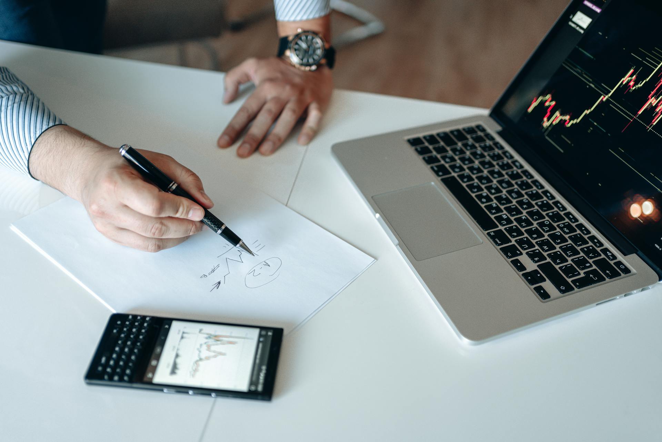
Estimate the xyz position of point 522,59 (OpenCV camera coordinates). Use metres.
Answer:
(1.10, -0.93, 2.65)

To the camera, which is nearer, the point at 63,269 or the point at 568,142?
the point at 63,269

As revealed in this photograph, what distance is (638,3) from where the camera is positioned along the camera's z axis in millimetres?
668

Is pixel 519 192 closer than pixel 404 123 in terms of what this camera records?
Yes

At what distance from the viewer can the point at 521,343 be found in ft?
1.81

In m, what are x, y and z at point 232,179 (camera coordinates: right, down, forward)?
(-0.15, -0.06, 0.72)

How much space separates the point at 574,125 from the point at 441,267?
34 centimetres

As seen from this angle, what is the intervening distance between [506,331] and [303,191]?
1.17 feet

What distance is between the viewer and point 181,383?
0.47 meters

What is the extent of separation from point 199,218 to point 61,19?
981 millimetres

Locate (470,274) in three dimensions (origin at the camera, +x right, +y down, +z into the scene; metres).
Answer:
(0.18, 0.07, 0.59)

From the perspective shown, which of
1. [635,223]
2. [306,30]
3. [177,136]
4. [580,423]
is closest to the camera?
[580,423]

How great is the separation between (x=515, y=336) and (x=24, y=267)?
0.61m

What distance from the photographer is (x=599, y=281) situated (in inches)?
23.6

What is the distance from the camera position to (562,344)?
1.83 ft

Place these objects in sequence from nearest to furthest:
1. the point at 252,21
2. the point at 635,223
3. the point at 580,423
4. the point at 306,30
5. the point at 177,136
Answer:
the point at 580,423 → the point at 635,223 → the point at 177,136 → the point at 306,30 → the point at 252,21

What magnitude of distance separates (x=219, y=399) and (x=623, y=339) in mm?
489

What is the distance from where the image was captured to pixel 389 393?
50cm

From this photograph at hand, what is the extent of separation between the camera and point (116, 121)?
31.6 inches

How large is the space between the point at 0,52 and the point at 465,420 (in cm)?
109

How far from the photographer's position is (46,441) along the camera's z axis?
436 millimetres

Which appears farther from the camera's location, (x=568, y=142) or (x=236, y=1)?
(x=236, y=1)

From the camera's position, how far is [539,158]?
76cm
